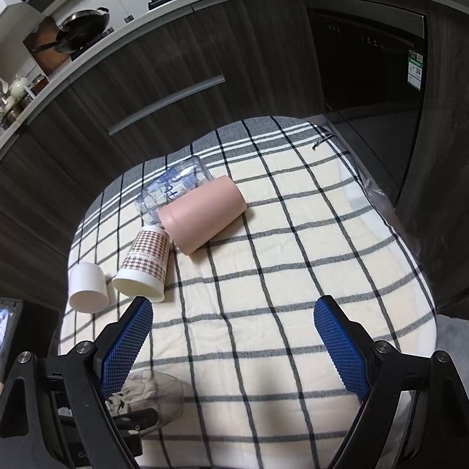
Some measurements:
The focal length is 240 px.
Picture this frame reflected across its horizontal center line. On which side of the white cup seen at (88, 296), left or right, does the pink cup seen at (203, 212) land? -> right
From which side should air be blown at the white cup seen at (88, 296) to move it away from the photo's middle, right or left? -> right
